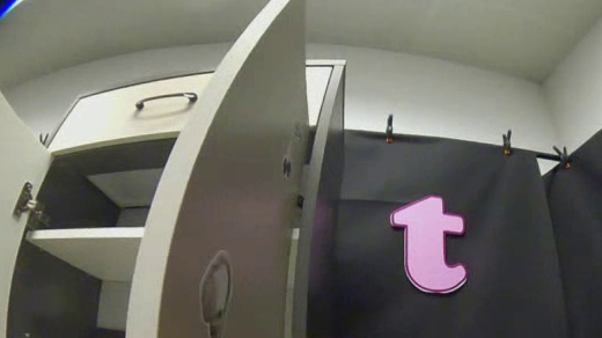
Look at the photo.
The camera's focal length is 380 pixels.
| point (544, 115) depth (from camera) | 186.1 centimetres |
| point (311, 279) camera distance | 41.3 centimetres |
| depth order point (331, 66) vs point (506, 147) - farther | Point (506, 147) |
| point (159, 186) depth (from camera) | 17.6 centimetres |
